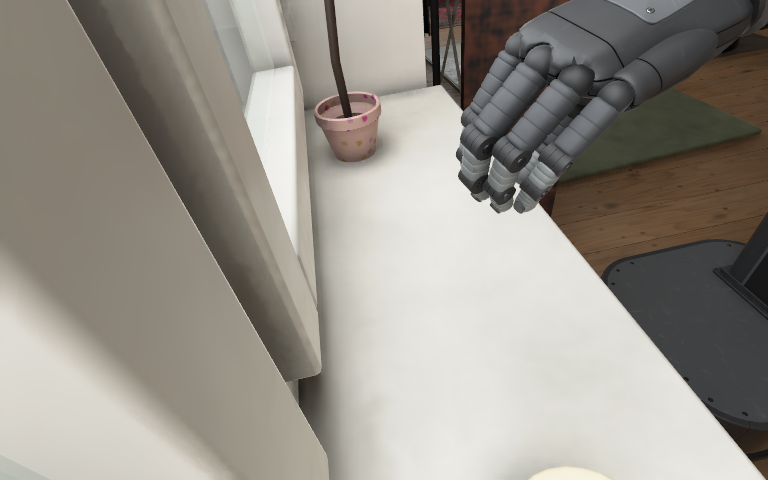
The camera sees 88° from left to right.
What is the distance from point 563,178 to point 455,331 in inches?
60.26

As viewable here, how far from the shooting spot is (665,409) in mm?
269

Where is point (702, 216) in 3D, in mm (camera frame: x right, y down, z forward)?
(1156, -85, 1435)

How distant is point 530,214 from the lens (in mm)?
434

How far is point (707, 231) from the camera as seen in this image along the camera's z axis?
54.24 inches

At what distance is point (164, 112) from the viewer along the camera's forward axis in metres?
0.136

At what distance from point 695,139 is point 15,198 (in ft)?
7.385

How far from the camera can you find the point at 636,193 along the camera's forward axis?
157.3cm

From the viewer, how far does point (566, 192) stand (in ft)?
5.350

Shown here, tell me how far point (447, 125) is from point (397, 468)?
0.488 m

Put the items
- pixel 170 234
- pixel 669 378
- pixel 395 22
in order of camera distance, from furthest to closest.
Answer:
pixel 395 22, pixel 669 378, pixel 170 234

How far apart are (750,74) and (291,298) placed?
304.9 centimetres

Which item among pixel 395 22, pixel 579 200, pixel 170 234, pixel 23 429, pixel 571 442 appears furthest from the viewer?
pixel 579 200

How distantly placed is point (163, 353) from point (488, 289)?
0.319m

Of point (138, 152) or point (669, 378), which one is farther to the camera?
point (669, 378)

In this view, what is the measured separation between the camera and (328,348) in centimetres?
33.8

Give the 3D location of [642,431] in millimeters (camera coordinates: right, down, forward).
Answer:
(170, 126, 261)

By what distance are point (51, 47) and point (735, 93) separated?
9.371 feet

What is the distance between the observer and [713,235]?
4.465 feet

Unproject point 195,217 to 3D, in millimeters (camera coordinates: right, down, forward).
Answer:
(-79, -9, 165)

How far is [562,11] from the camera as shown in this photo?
0.564 feet

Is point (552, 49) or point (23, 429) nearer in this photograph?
point (23, 429)

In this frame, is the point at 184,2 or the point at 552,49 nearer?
the point at 184,2
